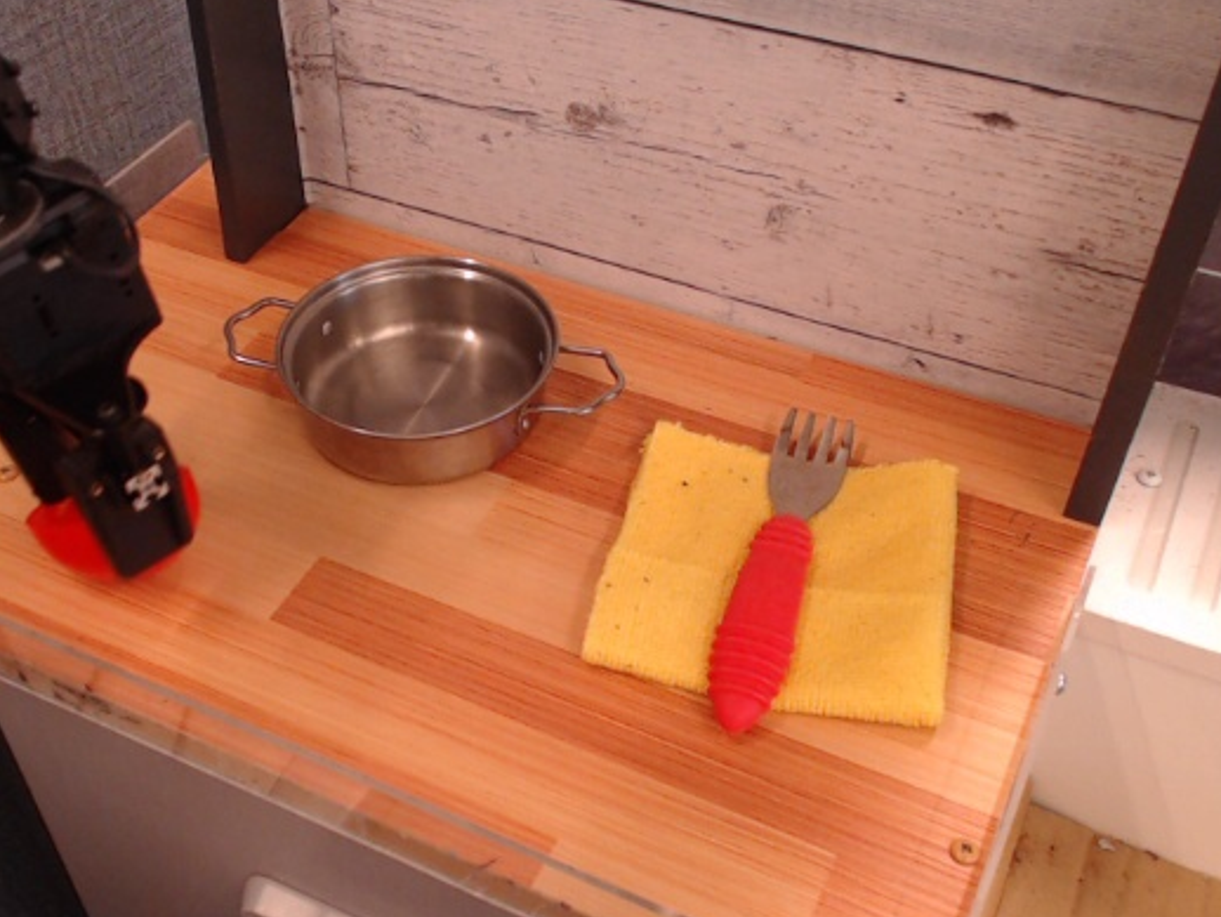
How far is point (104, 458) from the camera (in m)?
0.393
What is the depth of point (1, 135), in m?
0.372
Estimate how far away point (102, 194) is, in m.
0.390
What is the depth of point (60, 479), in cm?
46.6
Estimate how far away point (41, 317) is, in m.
0.393
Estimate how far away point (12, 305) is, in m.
0.386
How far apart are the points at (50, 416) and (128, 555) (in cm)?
4.8
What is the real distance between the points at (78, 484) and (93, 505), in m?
0.008
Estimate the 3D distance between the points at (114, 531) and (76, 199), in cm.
9.2
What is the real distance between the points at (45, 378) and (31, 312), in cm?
2.0
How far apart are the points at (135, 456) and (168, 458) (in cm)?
1.6
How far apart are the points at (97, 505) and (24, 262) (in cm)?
6.8
